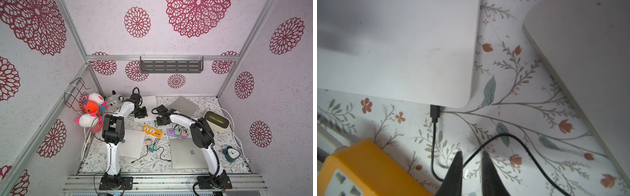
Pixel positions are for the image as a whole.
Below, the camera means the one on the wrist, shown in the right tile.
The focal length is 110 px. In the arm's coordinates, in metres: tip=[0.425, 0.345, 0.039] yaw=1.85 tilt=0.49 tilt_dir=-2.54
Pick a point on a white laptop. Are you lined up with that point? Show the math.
White laptop: at (393, 50)
Going straight down, the gripper lands at: (475, 149)
Offset right in the image ≈ -0.077 m
Offset up in the image ≈ 0.090 m
Image right, in the arm's axes = (cos(yaw), sin(yaw)) = (cos(1.85), sin(1.85)) = (-0.276, 0.961)
Image up, in the arm's axes = (-sin(yaw), cos(yaw)) = (-0.961, -0.276)
Move = offset right × image right + offset up × image up = -0.077 × (-0.276, 0.961) + 0.090 × (-0.961, -0.276) = (-0.065, -0.099) m
Goal = tip + move = (0.425, 0.345) + (-0.065, -0.099) = (0.360, 0.246) m
Distance to move = √((-0.065)² + (-0.099)²) = 0.118 m
Lined up (within 0.02 m)? 0.118 ≥ 0.02, so no
